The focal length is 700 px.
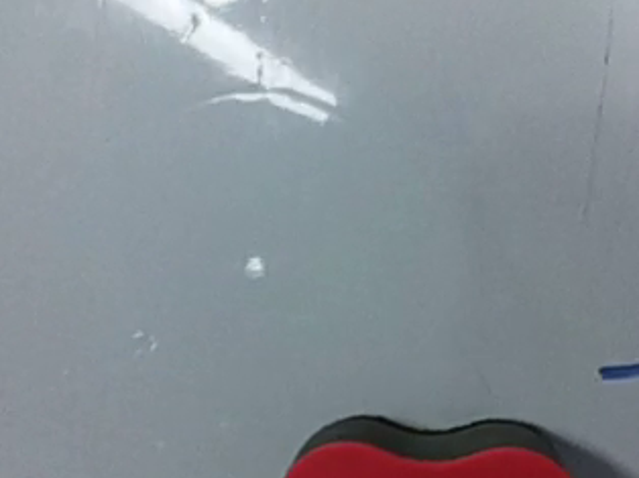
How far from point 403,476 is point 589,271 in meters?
0.038

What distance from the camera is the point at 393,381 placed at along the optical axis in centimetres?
9.6

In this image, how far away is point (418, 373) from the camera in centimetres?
9.6

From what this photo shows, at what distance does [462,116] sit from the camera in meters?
0.089

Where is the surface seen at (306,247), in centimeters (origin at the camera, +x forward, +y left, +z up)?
(9.5, 0.2, -0.1)

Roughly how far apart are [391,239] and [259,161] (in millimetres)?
21

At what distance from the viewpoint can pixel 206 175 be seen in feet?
0.310

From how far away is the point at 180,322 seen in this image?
0.098 m

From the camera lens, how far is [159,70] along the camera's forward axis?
93 mm

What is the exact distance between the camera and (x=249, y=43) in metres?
0.091

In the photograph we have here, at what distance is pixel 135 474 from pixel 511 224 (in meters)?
0.069

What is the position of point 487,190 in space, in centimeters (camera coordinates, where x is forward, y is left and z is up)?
(9.0, -2.2, 0.7)

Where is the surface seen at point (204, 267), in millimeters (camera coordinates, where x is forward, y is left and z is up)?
(96, 16, -4)

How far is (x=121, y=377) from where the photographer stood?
3.96 inches

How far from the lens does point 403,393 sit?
0.316 ft

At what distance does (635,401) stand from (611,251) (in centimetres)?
2.3
